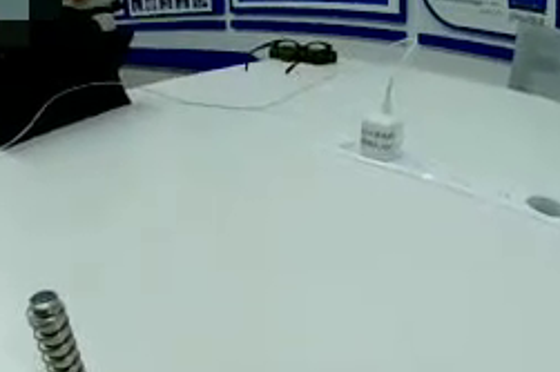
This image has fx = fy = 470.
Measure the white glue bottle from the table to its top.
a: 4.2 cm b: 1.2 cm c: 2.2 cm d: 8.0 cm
a
